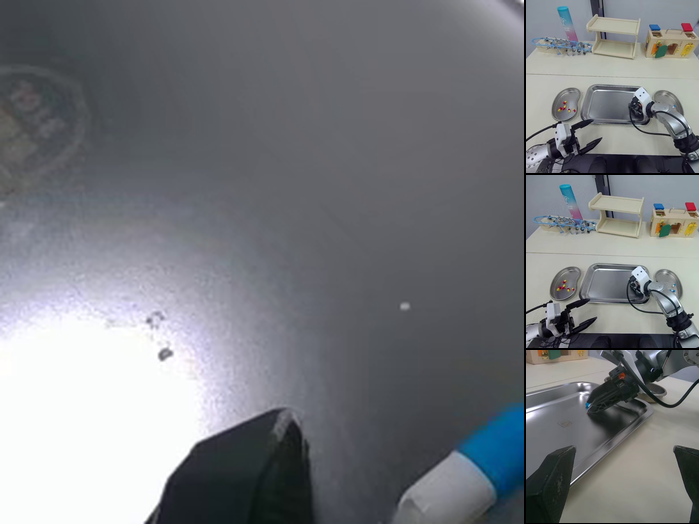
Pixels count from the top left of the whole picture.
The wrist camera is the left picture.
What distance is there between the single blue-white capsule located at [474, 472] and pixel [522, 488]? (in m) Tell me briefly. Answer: About 0.007 meters, straight-line.
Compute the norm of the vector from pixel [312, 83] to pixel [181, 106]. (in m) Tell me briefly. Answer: My estimate is 0.018 meters.
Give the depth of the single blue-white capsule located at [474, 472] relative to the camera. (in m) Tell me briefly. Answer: Roughly 0.098 meters from the viewpoint.
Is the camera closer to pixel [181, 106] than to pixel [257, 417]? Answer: no
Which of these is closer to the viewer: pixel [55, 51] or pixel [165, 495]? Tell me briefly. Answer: Pixel [165, 495] sits closer.
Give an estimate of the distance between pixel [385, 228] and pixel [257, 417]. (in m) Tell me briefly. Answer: The distance is about 0.031 meters.
